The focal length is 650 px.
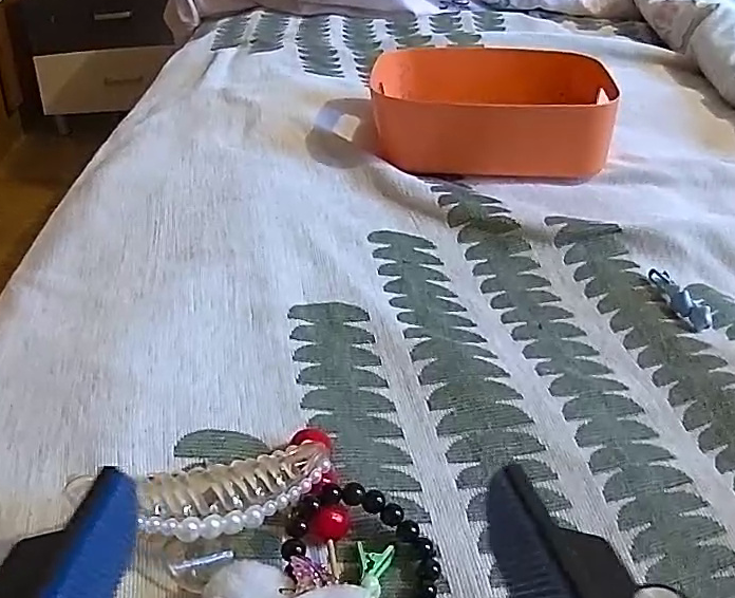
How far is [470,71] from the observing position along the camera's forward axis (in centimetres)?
57.4

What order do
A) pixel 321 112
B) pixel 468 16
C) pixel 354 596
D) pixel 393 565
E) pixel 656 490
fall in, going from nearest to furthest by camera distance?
pixel 354 596, pixel 393 565, pixel 656 490, pixel 321 112, pixel 468 16

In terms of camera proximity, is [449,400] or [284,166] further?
[284,166]

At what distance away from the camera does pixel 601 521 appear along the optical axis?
0.259 metres

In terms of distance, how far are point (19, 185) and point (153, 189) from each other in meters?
1.099

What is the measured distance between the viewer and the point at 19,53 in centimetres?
141.8

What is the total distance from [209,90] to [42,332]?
0.373m

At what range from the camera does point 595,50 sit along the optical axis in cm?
76.4

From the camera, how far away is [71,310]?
0.361m

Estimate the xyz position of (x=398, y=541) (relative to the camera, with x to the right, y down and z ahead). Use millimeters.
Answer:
(14, 99, 255)

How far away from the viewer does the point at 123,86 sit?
145.9cm

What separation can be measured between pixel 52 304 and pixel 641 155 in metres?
0.485

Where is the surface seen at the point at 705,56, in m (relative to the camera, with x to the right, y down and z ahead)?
(0.446, -0.311, 0.726)

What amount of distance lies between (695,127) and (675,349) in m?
0.383

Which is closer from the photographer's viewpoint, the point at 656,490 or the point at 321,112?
the point at 656,490

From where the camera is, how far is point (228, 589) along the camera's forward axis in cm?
20.0

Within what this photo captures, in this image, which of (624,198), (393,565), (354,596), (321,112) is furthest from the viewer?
(321,112)

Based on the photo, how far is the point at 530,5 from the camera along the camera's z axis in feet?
2.953

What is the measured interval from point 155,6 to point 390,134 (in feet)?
3.624

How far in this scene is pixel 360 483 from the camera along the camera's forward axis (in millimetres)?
275

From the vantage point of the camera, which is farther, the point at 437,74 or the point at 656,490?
the point at 437,74

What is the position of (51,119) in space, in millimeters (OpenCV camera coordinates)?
(-841, -490, 1564)

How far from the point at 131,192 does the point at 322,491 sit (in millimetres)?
313
